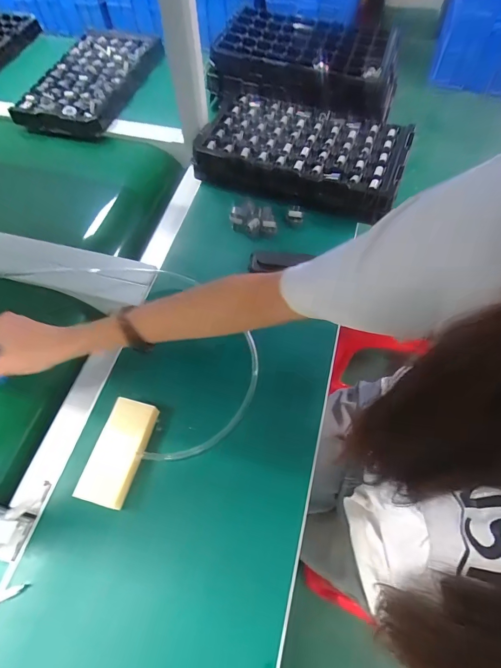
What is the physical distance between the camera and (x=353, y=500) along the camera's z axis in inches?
20.50

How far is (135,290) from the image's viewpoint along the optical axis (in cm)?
58.3

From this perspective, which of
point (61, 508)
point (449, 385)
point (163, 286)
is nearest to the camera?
point (449, 385)

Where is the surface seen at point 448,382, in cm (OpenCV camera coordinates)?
(17.5, 4.2, 32.6)

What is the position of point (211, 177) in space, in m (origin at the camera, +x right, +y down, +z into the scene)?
(-0.072, -0.289, 0.682)

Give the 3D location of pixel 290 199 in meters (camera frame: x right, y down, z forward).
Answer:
(0.070, -0.238, 0.651)

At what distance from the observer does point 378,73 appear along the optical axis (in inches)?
28.50

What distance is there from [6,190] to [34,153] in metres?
0.148

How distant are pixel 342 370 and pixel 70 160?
87.9 cm

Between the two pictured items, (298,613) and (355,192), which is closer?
(355,192)

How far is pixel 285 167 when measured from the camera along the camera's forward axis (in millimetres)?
631

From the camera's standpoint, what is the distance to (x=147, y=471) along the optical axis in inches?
17.68

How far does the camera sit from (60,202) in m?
0.939

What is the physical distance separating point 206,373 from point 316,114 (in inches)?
22.41

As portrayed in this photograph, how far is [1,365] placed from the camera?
414 millimetres

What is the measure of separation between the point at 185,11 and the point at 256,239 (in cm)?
35.0

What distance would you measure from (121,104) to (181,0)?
0.339 metres

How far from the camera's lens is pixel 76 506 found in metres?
0.428

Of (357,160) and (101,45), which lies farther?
(101,45)

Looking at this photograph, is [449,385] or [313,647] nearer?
[449,385]

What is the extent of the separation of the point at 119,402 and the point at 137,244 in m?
0.679

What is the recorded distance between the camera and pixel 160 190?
2.865 feet

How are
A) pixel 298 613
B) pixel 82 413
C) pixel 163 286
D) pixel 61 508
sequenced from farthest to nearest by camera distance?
pixel 298 613 > pixel 163 286 > pixel 82 413 > pixel 61 508
